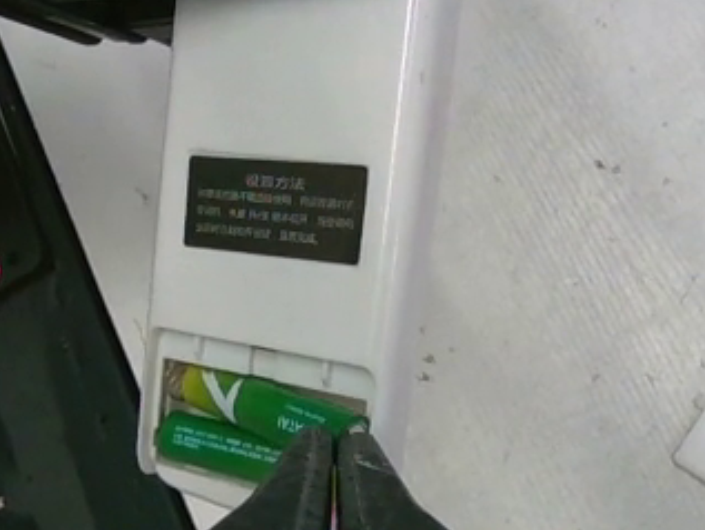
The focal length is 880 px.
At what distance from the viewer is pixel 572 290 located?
0.339m

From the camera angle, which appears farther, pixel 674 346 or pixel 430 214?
pixel 674 346

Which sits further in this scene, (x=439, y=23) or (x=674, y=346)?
(x=674, y=346)

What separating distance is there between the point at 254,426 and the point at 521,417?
0.187 meters

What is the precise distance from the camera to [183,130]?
17.2cm

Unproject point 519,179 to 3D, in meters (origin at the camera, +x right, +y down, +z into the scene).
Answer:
(0.067, -0.034, 0.354)

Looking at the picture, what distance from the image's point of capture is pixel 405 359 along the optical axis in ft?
0.559

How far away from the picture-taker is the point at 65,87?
420 millimetres

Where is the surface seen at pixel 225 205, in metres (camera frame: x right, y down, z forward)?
(-0.024, -0.011, 0.168)

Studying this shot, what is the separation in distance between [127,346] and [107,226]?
5.6 centimetres

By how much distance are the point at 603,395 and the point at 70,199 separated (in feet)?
0.823

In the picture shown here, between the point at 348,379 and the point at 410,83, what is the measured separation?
55 millimetres

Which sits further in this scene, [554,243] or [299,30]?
[554,243]

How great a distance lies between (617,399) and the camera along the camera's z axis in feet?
1.069

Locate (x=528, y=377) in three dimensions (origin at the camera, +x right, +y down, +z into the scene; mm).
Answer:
(68, 44, 336)

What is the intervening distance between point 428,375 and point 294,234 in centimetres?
19.3

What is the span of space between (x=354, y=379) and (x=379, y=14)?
0.214 feet

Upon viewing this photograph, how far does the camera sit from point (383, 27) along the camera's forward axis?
0.156 metres

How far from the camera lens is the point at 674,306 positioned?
0.328m

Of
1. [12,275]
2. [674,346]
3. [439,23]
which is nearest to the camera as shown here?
[439,23]

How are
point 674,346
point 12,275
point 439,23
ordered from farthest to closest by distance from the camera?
1. point 12,275
2. point 674,346
3. point 439,23

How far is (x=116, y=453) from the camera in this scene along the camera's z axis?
1.222 ft

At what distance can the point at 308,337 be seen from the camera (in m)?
0.164
